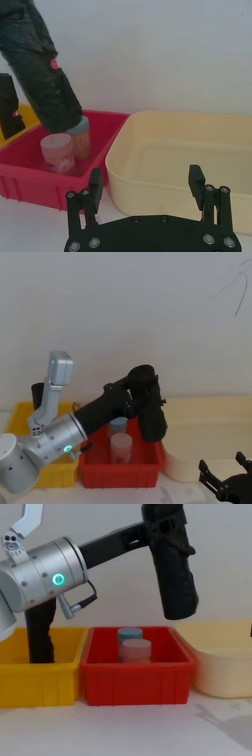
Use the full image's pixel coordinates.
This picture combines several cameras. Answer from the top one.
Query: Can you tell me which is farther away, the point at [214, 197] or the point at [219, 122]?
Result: point at [219, 122]
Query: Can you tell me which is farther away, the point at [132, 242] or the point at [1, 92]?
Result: point at [1, 92]
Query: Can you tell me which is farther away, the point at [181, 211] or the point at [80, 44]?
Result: point at [80, 44]
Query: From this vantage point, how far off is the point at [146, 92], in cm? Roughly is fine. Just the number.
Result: 52
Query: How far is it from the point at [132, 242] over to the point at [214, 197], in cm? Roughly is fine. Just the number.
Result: 7
